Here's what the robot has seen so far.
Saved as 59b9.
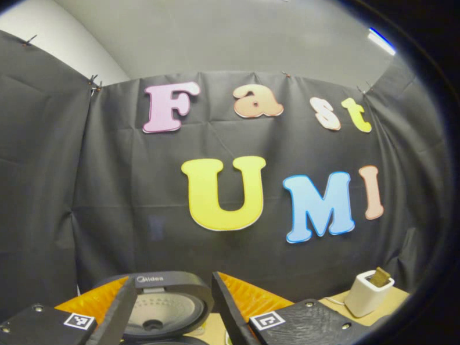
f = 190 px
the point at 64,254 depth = 489 mm
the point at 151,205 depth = 710 mm
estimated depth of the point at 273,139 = 854 mm
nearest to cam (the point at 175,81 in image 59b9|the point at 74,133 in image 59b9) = the point at 74,133 in image 59b9
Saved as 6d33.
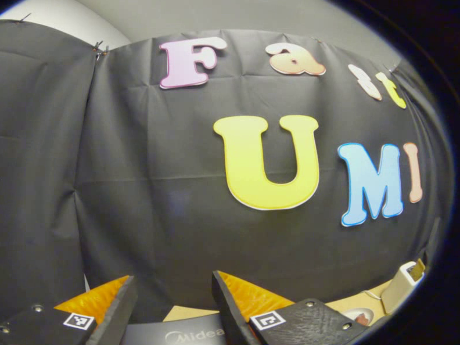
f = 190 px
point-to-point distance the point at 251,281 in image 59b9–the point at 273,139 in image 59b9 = 716 mm
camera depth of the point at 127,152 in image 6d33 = 581 mm
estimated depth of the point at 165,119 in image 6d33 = 612 mm
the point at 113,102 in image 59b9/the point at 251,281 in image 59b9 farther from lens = the point at 113,102 in image 59b9
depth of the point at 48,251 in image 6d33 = 336 mm
